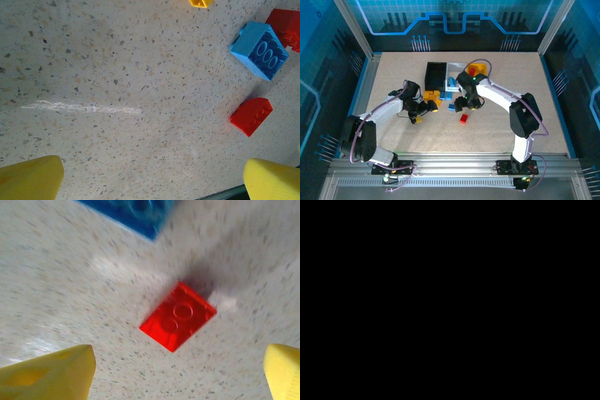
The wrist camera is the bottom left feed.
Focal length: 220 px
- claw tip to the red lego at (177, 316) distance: 5.2cm
